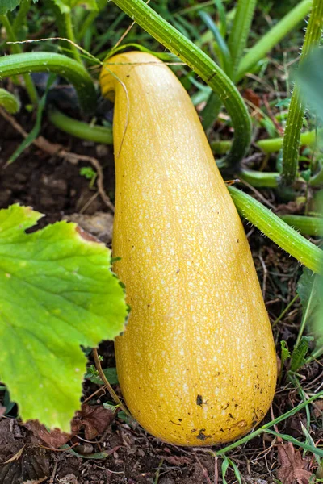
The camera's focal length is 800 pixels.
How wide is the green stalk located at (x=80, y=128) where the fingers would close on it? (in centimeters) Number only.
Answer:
1.5
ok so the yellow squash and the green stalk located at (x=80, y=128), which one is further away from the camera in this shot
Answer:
green stalk
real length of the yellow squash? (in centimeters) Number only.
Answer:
28.6
